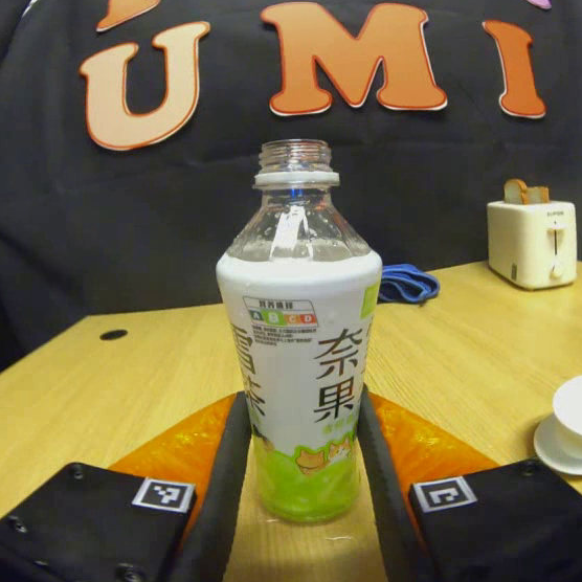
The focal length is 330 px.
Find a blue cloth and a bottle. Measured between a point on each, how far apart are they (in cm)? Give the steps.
Blue cloth: pixel (409, 286), depth ≈ 51.8 cm
Bottle: pixel (297, 267), depth ≈ 8.9 cm
Gap in the image plane ≈ 18.5 cm
Depth gap = 51.8 - 8.9 = 42.9 cm
Straight-line distance = √(gap in the image plane² + depth gap²) = √(18.5² + 42.9²) = 46.7 cm
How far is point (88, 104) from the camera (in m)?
0.526
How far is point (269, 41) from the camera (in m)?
0.522
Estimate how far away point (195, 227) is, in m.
0.603
